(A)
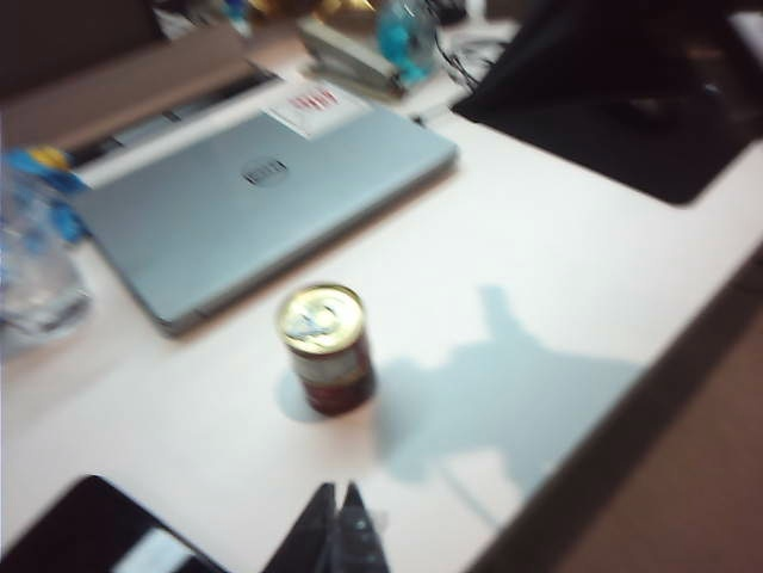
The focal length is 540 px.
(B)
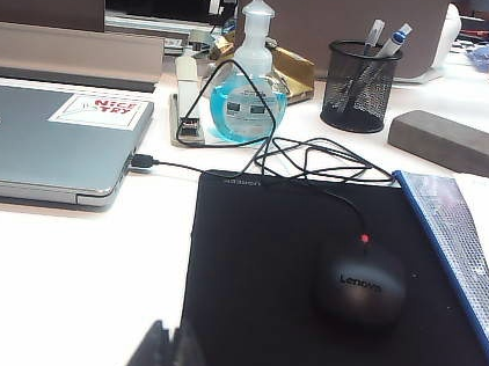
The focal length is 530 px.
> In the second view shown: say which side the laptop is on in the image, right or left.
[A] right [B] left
B
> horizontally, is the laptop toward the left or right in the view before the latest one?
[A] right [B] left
B
